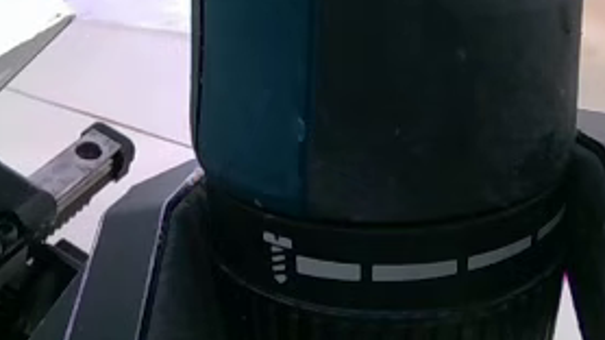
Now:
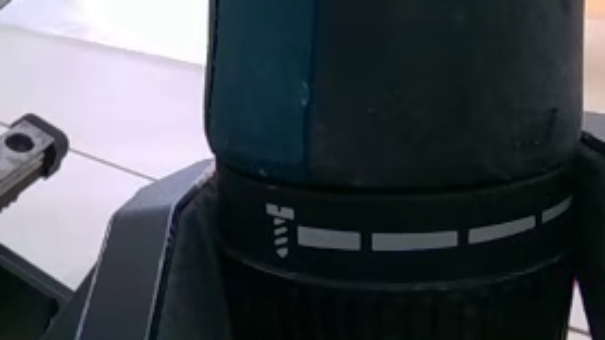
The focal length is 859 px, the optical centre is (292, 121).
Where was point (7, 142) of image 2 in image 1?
[77, 151]
